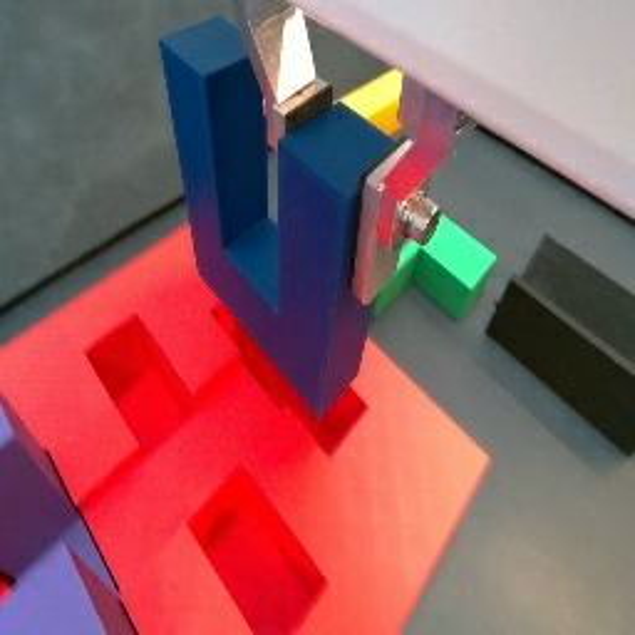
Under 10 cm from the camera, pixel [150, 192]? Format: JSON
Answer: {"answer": false}
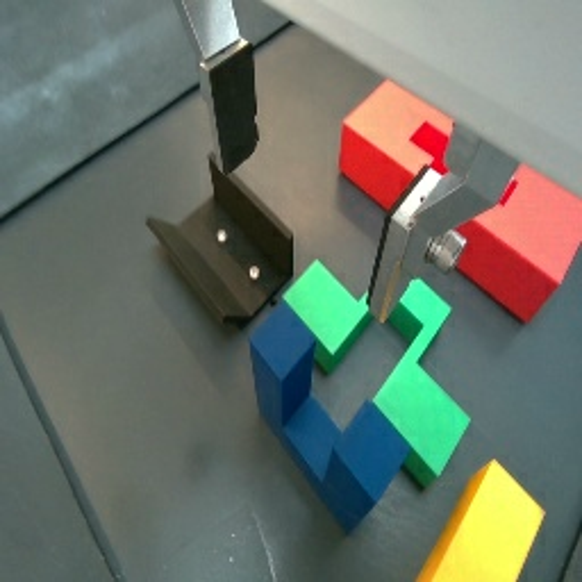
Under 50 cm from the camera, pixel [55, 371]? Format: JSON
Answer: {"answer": true}
